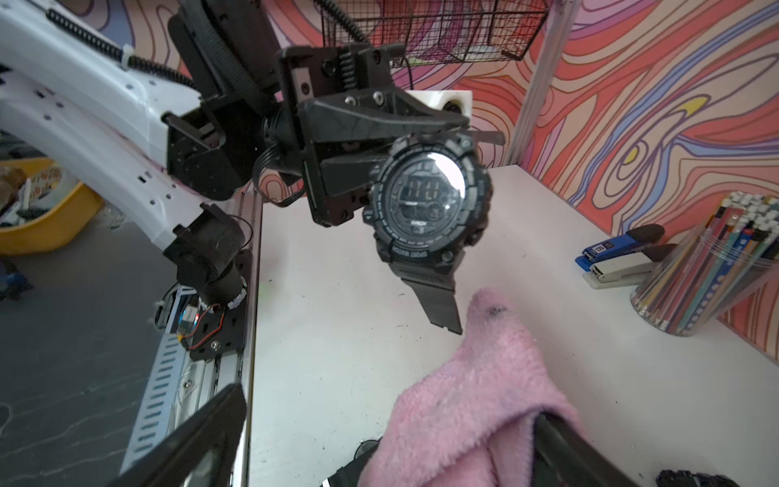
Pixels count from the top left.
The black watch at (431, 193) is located 8 cm from the end effector's fingertips.
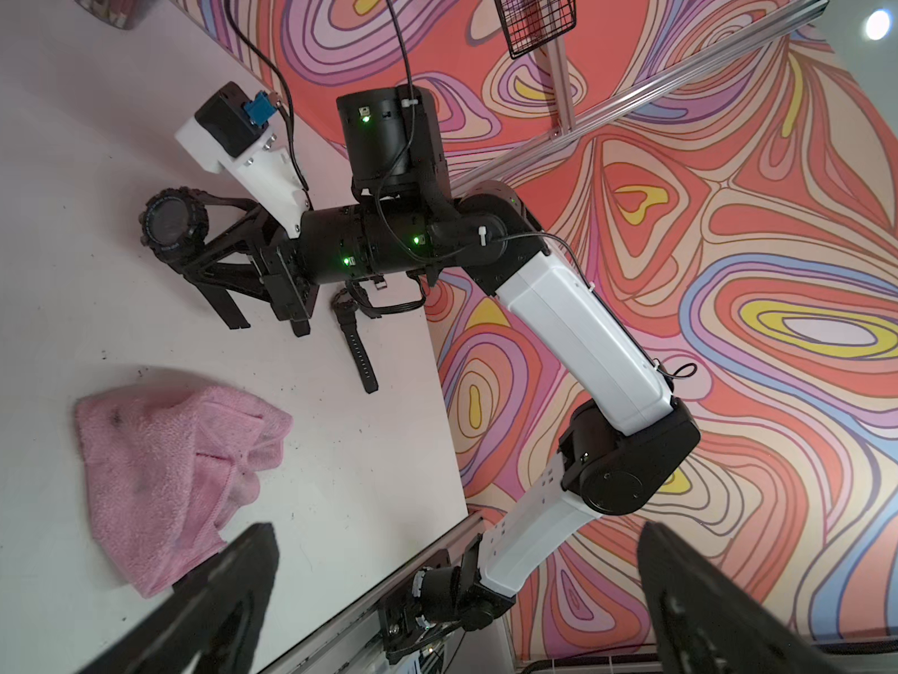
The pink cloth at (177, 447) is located 26 cm from the end effector's fingertips.
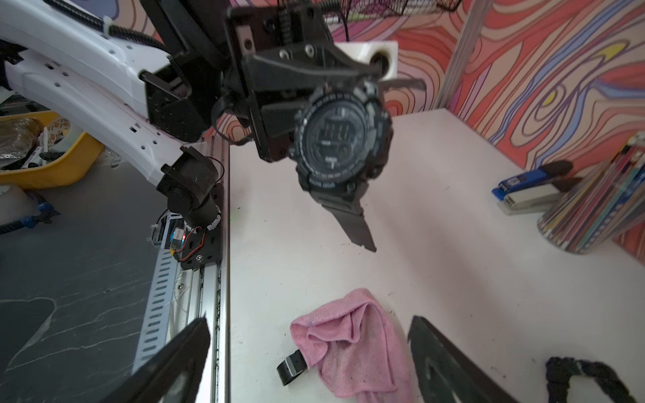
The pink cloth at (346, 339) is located 22 cm from the end effector's fingertips.
